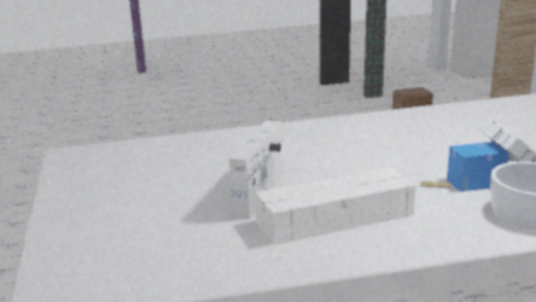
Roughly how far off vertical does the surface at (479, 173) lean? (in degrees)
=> ~0°
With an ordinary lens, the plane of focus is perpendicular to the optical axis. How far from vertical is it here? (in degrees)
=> ~21°
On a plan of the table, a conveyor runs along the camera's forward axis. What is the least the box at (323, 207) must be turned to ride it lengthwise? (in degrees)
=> ~70°
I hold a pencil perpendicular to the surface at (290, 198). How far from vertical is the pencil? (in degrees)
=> ~0°
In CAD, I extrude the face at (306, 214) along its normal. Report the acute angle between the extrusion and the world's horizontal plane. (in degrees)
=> ~1°
